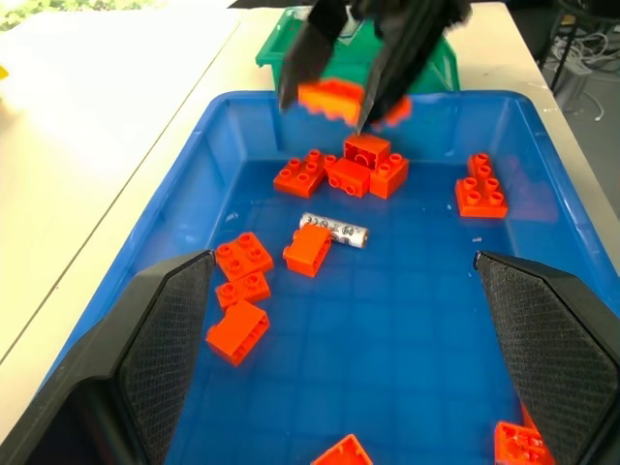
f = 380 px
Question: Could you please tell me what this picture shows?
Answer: It shows a blue tray holding scattered red-orange toy bricks and a small printed cylinder that looks like a battery, with dark gripper fingers at the edges.

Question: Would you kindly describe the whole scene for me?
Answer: A blue tray sits on a pale tabletop with red-orange building bricks spread around inside it and a battery-like cylinder among them. Above the far side, a blurry dark shape appears to hold more orange pieces in front of a green container. Two dark, textured gripper fingers reach in from the left and right.

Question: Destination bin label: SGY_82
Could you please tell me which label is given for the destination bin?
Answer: The destination bin label is SGY_82.

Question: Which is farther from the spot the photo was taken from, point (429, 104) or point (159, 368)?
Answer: Between point (159, 368) and point (429, 104), the one that lies farther from the camera is point (429, 104).

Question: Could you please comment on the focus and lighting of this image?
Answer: The image is bright, with the upper left washed out and the dark shape at the top blurred.

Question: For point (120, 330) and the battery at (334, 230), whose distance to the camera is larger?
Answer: Between point (120, 330) and the battery at (334, 230), the more distant from the lens is the battery at (334, 230).

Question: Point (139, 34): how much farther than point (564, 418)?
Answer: Relative to the camera, point (139, 34) is deeper than point (564, 418) by 48.8 cm.

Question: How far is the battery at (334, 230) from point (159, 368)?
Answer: In the real scene, the battery at (334, 230) and point (159, 368) are separated by 19.2 cm, point to point.

